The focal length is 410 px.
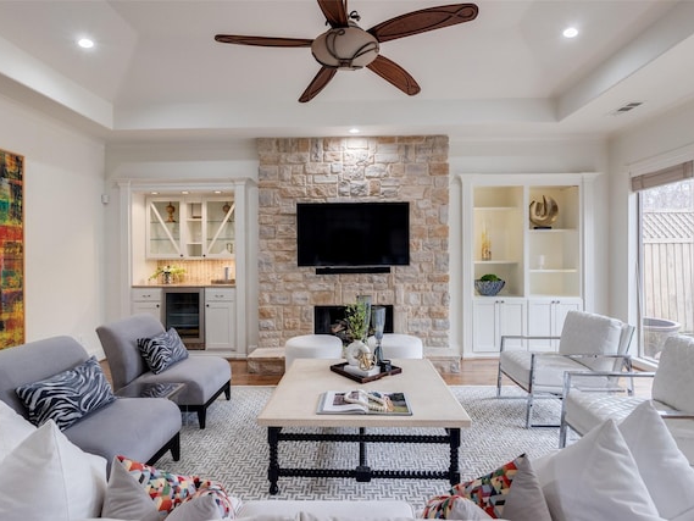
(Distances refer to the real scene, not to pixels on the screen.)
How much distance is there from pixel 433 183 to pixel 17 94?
4249 mm

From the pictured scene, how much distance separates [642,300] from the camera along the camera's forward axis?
187 inches

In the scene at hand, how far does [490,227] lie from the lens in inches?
220

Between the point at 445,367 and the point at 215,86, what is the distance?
3976 mm

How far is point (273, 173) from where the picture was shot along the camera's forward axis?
4996 mm

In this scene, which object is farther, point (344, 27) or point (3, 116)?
point (3, 116)

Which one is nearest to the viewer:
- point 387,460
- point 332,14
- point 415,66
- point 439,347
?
point 332,14

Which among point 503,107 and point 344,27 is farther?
point 503,107

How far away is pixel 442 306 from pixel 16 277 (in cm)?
445

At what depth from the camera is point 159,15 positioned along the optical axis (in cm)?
350

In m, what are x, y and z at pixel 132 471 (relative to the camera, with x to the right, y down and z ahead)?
(-0.59, 0.58, 1.12)

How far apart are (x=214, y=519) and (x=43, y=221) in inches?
178

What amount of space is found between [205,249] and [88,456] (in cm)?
489

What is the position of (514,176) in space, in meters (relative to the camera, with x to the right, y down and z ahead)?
(2.06, -1.04, 5.06)

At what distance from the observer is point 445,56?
13.0 ft

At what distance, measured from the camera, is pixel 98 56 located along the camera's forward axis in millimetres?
3844

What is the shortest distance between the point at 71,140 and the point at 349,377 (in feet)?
14.1

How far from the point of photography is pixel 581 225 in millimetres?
5099

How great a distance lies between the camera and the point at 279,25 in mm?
3518

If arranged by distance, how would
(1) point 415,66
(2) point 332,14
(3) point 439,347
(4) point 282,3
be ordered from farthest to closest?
(3) point 439,347 > (1) point 415,66 > (4) point 282,3 > (2) point 332,14

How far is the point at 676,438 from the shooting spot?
1.96m

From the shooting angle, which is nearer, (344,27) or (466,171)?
(344,27)

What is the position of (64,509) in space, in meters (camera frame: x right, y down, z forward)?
(-0.69, 0.61, 0.99)
